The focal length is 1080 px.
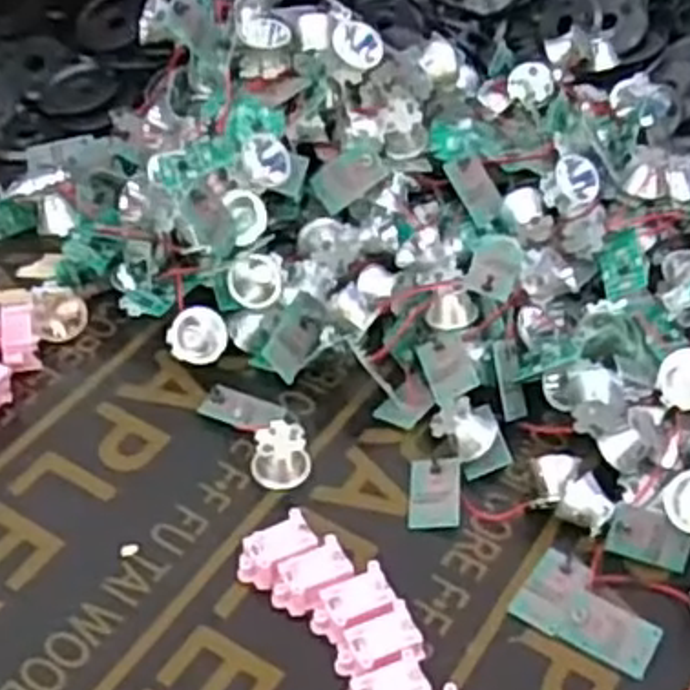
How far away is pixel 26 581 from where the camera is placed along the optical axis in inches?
15.42

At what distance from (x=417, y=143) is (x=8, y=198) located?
0.635ft

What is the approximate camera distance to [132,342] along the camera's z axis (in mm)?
485

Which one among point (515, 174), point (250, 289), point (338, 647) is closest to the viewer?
point (338, 647)

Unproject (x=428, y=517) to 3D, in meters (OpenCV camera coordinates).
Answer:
(0.032, 0.067, 0.415)

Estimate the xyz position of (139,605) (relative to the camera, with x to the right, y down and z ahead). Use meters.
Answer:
(-0.073, 0.092, 0.384)

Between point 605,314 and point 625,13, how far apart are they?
0.775 feet

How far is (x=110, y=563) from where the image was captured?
399mm

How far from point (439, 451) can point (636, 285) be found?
12.1 centimetres

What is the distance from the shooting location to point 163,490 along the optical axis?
0.422 meters

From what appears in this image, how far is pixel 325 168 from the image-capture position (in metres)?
0.495

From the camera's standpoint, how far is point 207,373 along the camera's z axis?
0.466 m

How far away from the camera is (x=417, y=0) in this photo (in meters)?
0.600

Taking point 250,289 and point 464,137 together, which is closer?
point 250,289

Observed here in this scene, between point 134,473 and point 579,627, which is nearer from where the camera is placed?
point 579,627

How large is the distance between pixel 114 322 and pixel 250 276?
67 millimetres

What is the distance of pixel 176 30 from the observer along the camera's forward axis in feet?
1.577

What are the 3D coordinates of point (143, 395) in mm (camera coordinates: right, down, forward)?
(-84, 21, 458)

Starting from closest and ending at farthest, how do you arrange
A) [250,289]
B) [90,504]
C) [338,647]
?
[338,647] < [90,504] < [250,289]

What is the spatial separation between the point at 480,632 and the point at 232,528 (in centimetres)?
10.1

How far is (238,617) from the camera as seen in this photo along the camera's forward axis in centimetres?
38.2

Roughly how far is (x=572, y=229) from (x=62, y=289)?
0.229 metres
